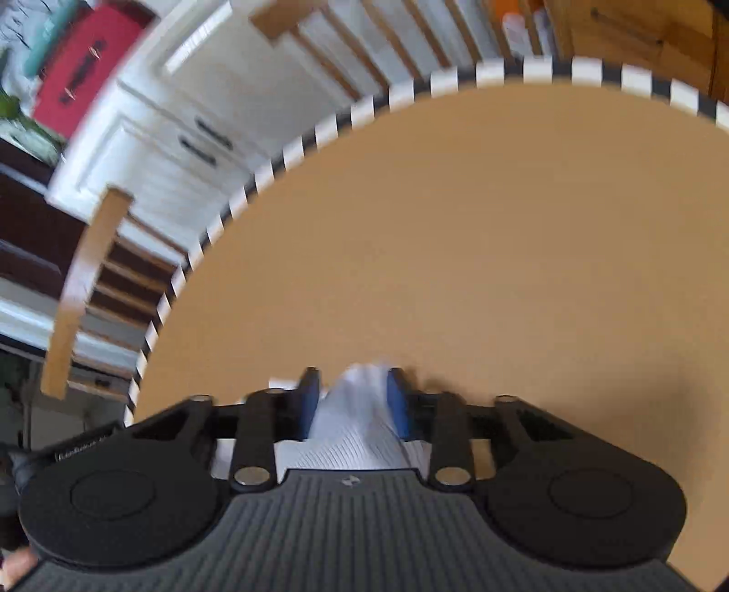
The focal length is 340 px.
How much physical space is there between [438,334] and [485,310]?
0.03 metres

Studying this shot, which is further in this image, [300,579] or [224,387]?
[224,387]

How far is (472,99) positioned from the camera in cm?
24.8

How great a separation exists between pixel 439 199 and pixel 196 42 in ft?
2.70

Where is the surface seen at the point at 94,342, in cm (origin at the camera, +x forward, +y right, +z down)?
(160.0, -153.0, 29.4)

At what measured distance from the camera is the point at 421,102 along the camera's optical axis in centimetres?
27.9

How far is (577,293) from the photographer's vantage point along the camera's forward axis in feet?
0.53

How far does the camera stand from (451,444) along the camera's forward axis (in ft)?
0.22

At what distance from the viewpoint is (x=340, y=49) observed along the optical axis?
0.79 meters

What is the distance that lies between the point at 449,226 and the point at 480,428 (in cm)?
16.3

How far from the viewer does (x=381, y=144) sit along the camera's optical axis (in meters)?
0.29

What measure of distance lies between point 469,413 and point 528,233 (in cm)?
14.6

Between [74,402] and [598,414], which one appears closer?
[598,414]

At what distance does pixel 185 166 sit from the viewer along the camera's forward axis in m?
0.88

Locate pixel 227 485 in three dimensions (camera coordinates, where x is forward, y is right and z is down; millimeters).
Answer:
(54, -23, 36)

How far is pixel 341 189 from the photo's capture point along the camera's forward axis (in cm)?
29.3

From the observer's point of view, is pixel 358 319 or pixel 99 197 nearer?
pixel 358 319

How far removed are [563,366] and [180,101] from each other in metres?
0.98

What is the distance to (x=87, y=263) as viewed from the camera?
19.66 inches

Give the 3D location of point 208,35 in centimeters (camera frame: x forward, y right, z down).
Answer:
(62.5, -36.1, -64.9)

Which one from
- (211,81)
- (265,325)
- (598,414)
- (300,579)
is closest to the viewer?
(300,579)

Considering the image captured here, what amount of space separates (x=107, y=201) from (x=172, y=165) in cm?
45.5

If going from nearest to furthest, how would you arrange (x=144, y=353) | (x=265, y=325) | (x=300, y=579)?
(x=300, y=579) < (x=265, y=325) < (x=144, y=353)
